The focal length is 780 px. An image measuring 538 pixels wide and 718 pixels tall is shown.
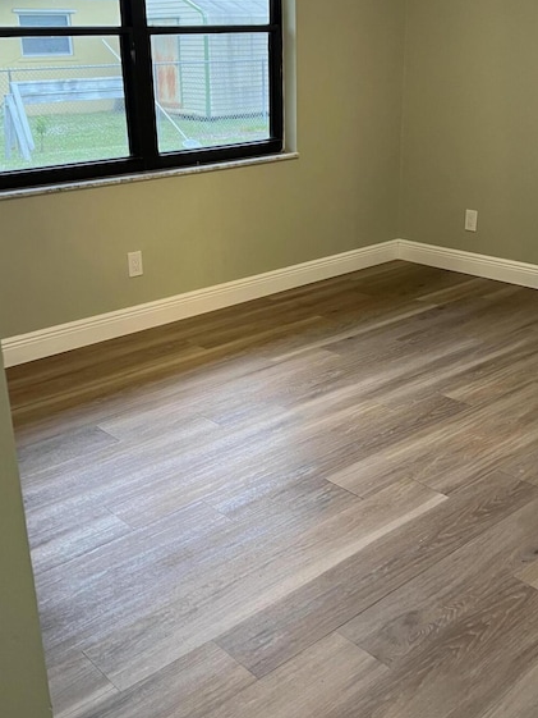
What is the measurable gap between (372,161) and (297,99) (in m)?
0.74

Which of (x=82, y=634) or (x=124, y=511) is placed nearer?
(x=82, y=634)

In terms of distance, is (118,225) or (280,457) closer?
(280,457)

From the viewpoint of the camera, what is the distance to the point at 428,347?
3.62 meters

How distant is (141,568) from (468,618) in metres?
0.88

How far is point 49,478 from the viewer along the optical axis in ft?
8.67

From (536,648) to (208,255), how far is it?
2715 millimetres

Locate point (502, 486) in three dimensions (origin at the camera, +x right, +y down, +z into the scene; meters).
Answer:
(0.75, 0.41, 2.50)

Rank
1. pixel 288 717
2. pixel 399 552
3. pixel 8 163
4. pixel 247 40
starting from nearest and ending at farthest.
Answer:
pixel 288 717 < pixel 399 552 < pixel 8 163 < pixel 247 40

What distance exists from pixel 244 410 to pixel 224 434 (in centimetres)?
21

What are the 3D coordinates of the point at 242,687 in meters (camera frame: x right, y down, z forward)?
(-0.06, 0.73, 1.78)

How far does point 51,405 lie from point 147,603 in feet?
4.35

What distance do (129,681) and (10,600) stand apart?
96cm

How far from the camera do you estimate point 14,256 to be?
341cm

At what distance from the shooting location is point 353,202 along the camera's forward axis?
4.68 metres

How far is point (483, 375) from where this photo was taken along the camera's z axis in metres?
3.31

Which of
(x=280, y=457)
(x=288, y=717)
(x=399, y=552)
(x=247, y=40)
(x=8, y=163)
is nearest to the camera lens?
(x=288, y=717)

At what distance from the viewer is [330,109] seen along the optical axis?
435 centimetres

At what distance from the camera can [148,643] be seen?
1919 mm

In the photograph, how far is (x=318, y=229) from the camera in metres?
4.55

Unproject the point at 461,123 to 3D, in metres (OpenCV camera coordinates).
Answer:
(1.13, -1.37, 4.46)

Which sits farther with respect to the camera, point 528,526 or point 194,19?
point 194,19

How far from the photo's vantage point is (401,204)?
495 centimetres
